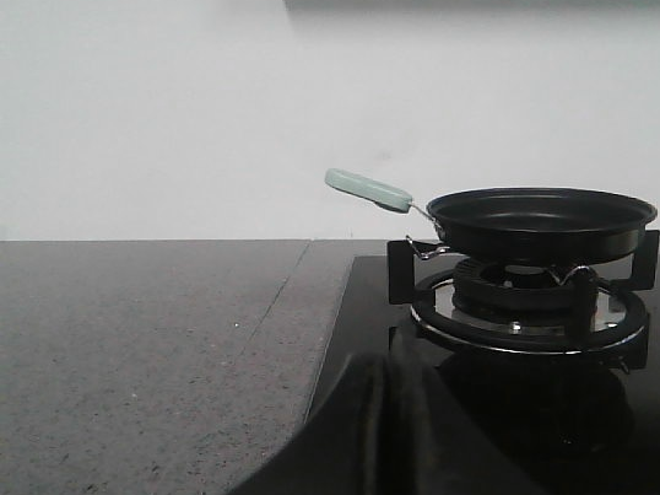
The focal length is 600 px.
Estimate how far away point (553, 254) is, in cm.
39.0
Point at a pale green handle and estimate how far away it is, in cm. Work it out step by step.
Pixel: (366, 189)
Opposite edges: (325, 174), (414, 207)
Size in the image = √((414 - 325)² + (207 - 174)²) = 95 px
True size ≈ 6.4 cm
Distance = focal length · true size / size in the image = 600 · 6.4 / 95 = 40.4 cm
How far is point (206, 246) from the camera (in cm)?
70.6
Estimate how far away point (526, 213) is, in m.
0.520
